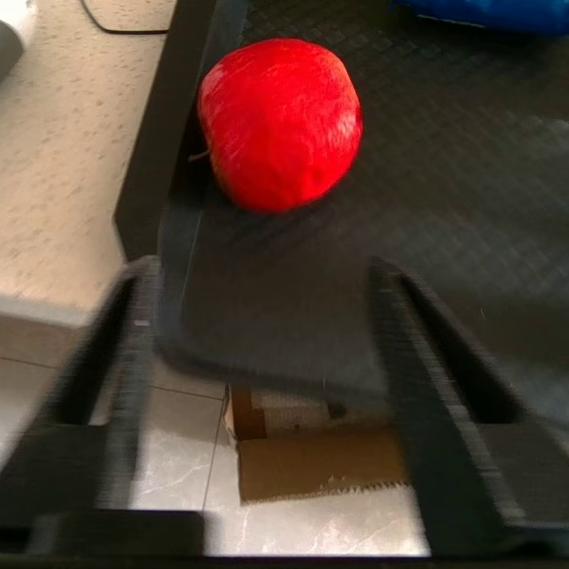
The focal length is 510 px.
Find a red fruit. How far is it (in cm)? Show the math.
Pixel: (280, 122)
Opposite edges: (205, 145), (359, 101)
Span in the image = √((359 − 205)² + (145 − 101)²) = 160 px
Physical span ≈ 7.2 cm
Distance from the camera = focal length × physical span ÷ span in the image = 510 × 7.2 ÷ 160 = 22.9 cm
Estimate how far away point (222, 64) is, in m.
0.237
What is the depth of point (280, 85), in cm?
21.9
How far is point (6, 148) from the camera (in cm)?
31.1
